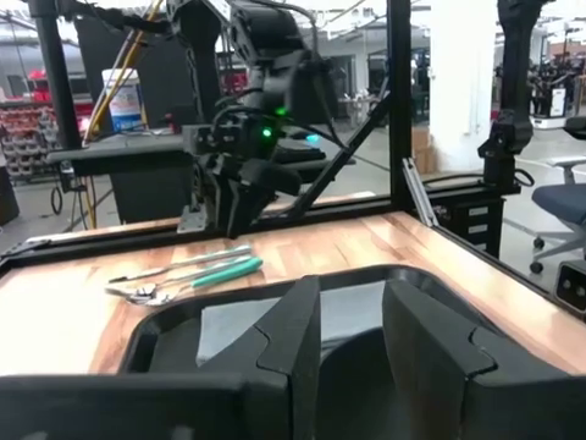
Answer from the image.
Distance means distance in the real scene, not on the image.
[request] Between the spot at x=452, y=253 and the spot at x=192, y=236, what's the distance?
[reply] 45.1 centimetres.
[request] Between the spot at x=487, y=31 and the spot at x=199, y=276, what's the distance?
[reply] 385.8 centimetres.
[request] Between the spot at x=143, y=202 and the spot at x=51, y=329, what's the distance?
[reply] 202.1 centimetres.
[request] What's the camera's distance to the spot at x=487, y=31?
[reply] 344.5 centimetres.
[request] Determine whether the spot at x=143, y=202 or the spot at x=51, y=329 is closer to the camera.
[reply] The spot at x=51, y=329.
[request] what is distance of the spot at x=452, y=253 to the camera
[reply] 58.5 centimetres.
